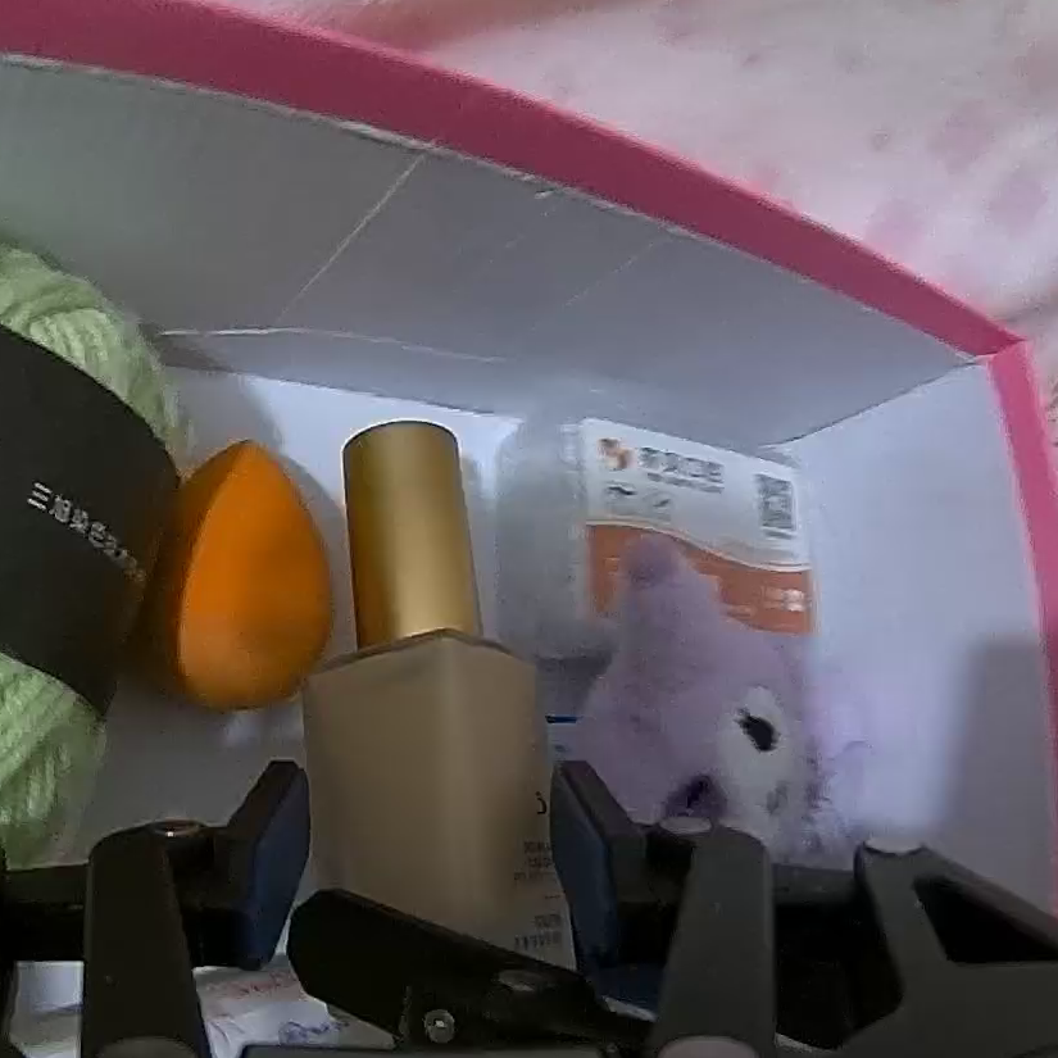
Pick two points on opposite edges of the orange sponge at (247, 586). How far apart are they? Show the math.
Actual size ≈ 4.7 cm
Endpoints: (207, 708), (286, 471)
Apparent size = √((286 - 207)² + (708 - 471)²) = 250 px
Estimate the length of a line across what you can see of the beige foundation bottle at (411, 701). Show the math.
Actual size ≈ 4.1 cm
Endpoints: (303, 714), (536, 687)
Apparent size = √((536 - 303)² + (714 - 687)²) = 235 px
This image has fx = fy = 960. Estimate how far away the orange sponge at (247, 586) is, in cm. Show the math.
Distance = focal length · actual size / apparent size = 960 · 4.7 / 250 = 18.0 cm
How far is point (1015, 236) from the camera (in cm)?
19.2
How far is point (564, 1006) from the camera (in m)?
0.11
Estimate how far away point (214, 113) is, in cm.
12.4
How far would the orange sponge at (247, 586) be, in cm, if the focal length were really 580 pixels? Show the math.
Distance = focal length · actual size / apparent size = 580 · 4.7 / 250 = 10.9 cm
